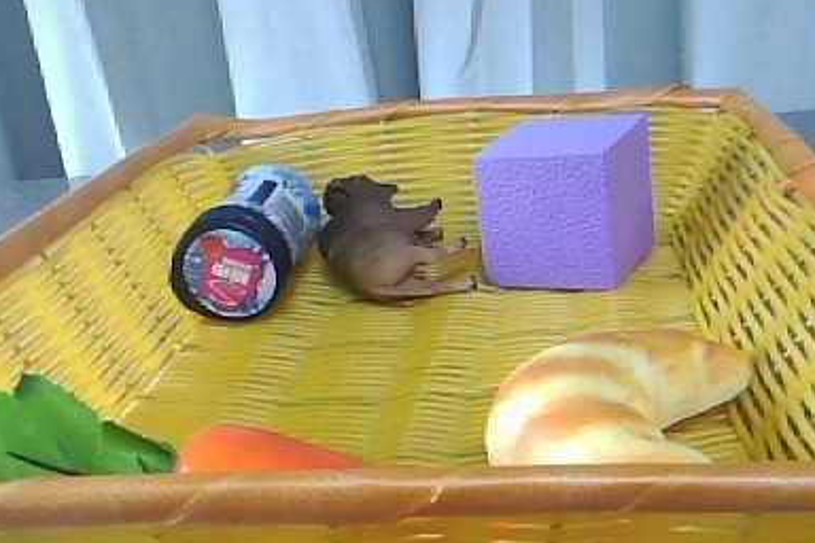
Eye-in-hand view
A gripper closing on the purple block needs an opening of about 3.0 in.
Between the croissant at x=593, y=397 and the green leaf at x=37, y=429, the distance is 5.8 in.
